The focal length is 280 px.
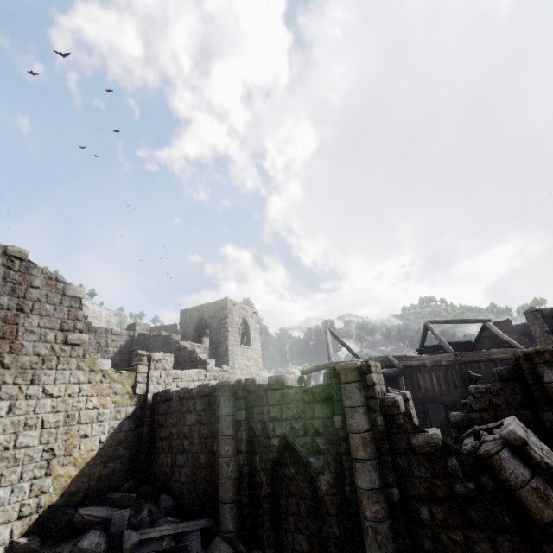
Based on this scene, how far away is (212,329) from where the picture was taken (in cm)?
2623

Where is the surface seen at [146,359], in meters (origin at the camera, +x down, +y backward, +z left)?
(3.95, -13.11, 6.17)

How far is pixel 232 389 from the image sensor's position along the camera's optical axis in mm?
10047

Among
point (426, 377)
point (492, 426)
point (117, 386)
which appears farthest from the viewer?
point (426, 377)

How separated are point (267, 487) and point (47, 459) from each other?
7.38m

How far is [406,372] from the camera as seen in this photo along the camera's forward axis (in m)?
20.7

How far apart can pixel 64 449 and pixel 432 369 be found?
71.6 ft

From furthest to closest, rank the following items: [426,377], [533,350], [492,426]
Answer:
1. [426,377]
2. [533,350]
3. [492,426]

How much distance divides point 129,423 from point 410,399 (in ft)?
39.9

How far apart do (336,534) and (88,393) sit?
9.81m

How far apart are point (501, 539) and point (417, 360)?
52.9ft

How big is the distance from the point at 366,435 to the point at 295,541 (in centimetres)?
407

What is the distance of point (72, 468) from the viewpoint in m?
9.66

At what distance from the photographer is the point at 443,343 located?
22.3 metres

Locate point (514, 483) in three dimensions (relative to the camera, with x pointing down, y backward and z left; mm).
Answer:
(4242, -5668, -4880)

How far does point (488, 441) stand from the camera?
6.26 meters

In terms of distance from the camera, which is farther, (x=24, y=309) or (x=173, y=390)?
(x=173, y=390)

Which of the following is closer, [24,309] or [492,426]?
[492,426]

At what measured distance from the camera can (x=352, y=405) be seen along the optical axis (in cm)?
762

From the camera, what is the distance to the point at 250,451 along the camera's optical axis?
9.35m

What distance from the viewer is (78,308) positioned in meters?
11.3

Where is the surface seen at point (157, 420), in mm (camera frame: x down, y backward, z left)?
(6223, -11961, 5139)

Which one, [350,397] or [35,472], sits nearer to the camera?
[350,397]
